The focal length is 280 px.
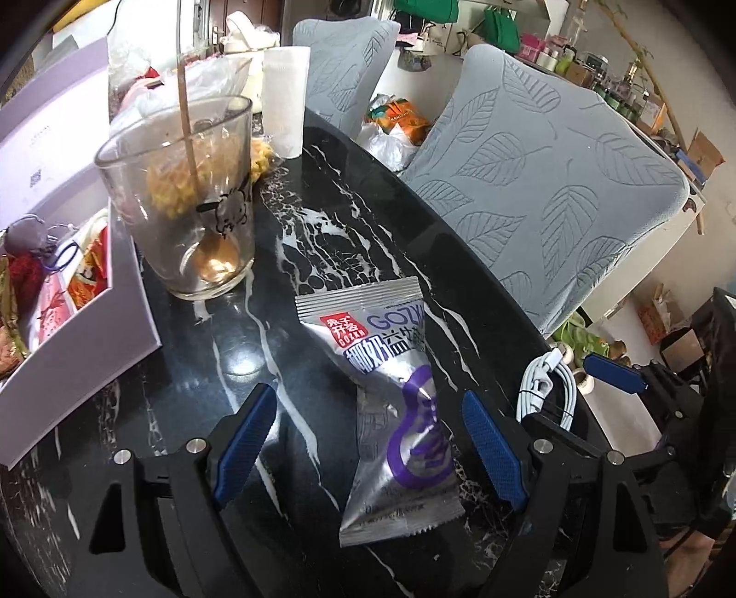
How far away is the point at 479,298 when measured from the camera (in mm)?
202

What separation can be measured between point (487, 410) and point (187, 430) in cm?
14.6

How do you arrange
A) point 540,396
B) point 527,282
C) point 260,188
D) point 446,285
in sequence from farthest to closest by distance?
point 527,282
point 260,188
point 446,285
point 540,396

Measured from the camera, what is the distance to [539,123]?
31.3 centimetres

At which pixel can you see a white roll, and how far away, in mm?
(285, 101), 217 mm

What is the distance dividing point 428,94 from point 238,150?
2.179 m

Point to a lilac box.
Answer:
(78, 322)

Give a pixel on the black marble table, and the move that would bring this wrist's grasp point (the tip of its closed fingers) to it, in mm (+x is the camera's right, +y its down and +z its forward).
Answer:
(322, 230), offset (-34, -98, 83)

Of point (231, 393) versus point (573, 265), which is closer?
point (231, 393)

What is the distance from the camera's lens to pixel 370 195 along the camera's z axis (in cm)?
25.2

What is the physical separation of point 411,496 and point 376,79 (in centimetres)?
63.2

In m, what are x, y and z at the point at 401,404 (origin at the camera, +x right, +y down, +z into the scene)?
(0.014, 0.037, 0.108)

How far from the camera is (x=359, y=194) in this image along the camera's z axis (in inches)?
9.81

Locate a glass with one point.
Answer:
(184,198)

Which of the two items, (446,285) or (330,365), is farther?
(446,285)

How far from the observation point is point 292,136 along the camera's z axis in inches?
10.05

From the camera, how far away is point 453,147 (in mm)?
429

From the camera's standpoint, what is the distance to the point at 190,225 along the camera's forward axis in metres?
0.112

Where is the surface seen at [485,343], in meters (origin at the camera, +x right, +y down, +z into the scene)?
(0.082, 0.022, 0.180)

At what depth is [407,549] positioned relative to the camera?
0.104 m

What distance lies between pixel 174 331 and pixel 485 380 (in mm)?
199
